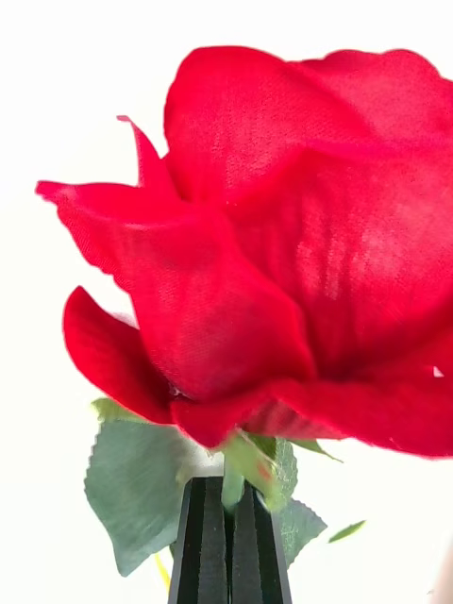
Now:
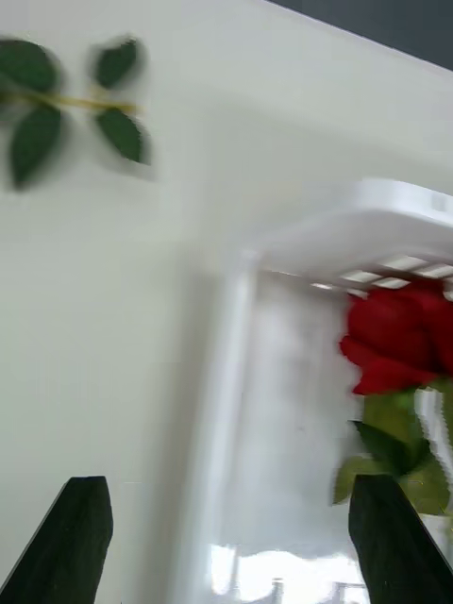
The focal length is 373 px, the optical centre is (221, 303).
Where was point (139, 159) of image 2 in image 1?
out of view
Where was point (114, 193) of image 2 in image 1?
out of view
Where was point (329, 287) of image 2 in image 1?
out of view
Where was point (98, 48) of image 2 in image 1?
out of view
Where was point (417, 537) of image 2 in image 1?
on the gripper
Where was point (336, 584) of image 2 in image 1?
out of view
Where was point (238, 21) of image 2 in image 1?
out of view
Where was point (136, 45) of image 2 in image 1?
out of view
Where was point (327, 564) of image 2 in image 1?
out of view
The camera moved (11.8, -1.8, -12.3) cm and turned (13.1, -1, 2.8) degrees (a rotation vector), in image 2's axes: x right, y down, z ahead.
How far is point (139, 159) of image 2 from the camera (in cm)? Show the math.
In image 1: out of view, so can't triangulate
Estimated depth ≈ 23.8 cm
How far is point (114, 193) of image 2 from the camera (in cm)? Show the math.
In image 1: out of view, so can't triangulate
Estimated depth ≈ 24.6 cm
